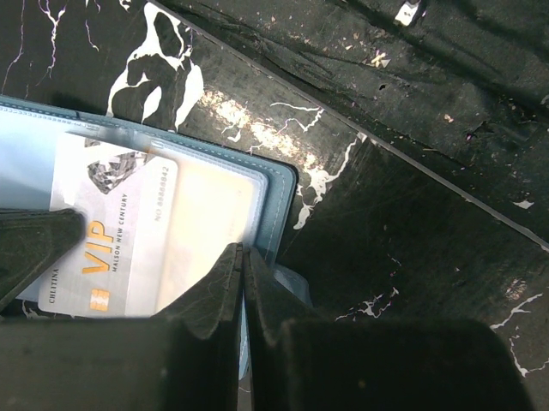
point (203, 16) camera depth (cm) ... 15.4
point (455, 157) / point (203, 16) distance (cm) ... 11.4
point-to-point distance point (248, 206)–point (349, 245) (cm) ... 4.2
depth reading for point (242, 177) (cm) ... 14.4
point (248, 206) depth (from camera) (cm) ... 14.6
point (455, 157) depth value (cm) ... 13.7
